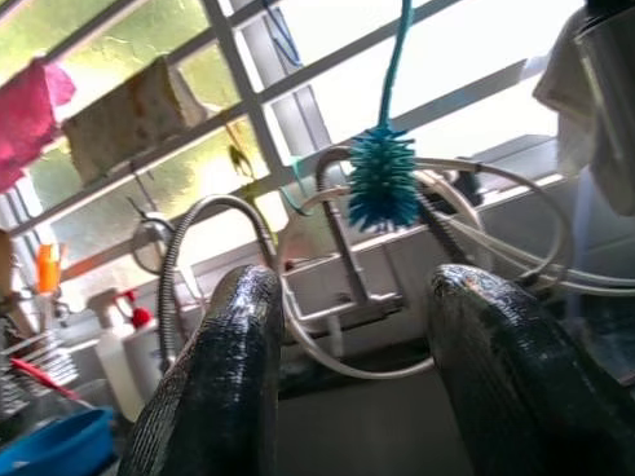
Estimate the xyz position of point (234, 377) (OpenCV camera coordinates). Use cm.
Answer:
(-1.0, 1.7, 6.3)

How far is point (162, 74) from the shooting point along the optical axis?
69.8 centimetres

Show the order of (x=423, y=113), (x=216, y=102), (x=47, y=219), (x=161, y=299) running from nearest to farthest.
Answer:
(x=161, y=299)
(x=423, y=113)
(x=216, y=102)
(x=47, y=219)

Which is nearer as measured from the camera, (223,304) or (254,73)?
(223,304)

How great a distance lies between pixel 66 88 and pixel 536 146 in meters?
0.684

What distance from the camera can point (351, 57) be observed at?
60.1 centimetres

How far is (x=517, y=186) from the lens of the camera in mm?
555

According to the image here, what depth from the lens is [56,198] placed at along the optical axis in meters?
0.828

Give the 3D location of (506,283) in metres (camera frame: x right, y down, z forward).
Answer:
(0.031, 0.008, 0.085)

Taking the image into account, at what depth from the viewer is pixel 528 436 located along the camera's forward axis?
0.204 ft

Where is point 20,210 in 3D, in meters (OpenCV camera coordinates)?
(-0.516, -0.049, 0.857)

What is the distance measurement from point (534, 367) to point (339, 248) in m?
0.526

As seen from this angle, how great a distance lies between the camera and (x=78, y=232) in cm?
82.2

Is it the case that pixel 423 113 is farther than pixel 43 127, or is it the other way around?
pixel 43 127

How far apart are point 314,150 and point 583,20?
0.403 metres

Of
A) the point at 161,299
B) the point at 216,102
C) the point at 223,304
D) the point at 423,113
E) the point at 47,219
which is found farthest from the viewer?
the point at 47,219

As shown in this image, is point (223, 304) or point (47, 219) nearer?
point (223, 304)

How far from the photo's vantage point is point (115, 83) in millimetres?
762

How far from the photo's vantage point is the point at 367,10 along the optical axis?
2.004 ft

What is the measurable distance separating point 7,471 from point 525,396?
0.669 m

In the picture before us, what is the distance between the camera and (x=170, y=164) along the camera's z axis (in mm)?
738

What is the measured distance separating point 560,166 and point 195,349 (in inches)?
21.46

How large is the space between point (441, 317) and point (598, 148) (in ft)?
1.180
